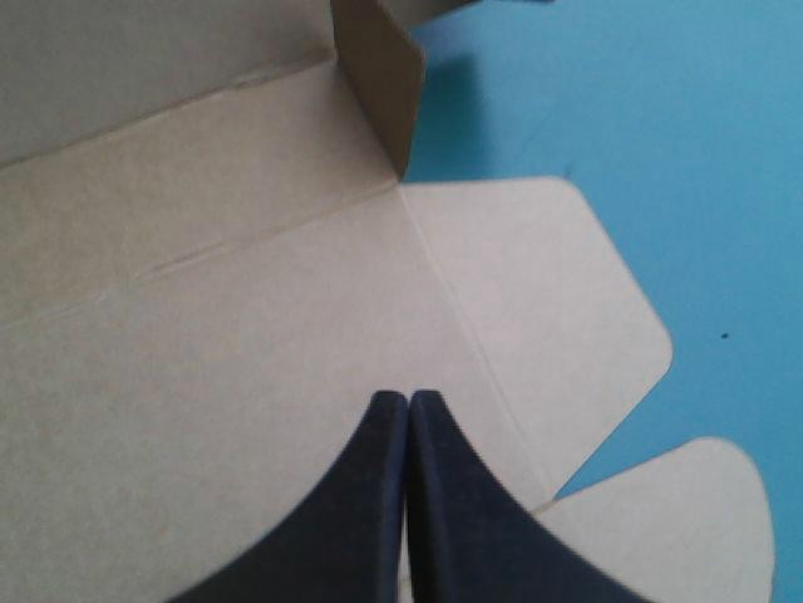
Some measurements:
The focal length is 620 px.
**How far is the fingertip position from the flat lid at (212, 328), in centimetres?**
The gap between the jaw tips and the flat lid at (212, 328) is about 22 cm.

